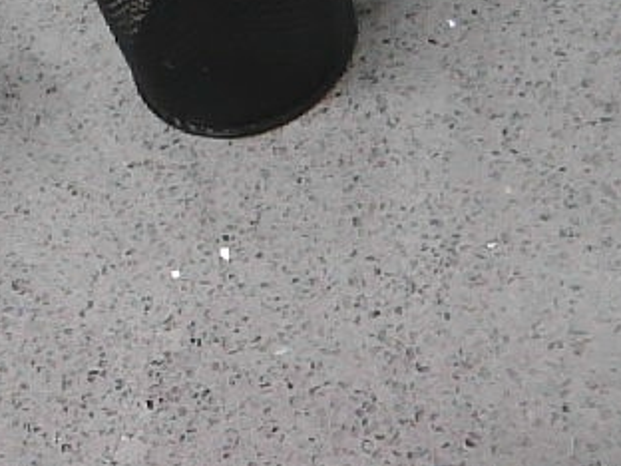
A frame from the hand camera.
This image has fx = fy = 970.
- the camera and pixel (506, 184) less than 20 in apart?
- yep
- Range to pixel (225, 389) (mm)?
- 296 mm
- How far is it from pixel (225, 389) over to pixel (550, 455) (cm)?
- 9 cm
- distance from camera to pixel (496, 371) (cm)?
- 29 cm
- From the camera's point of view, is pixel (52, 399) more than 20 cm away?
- yep
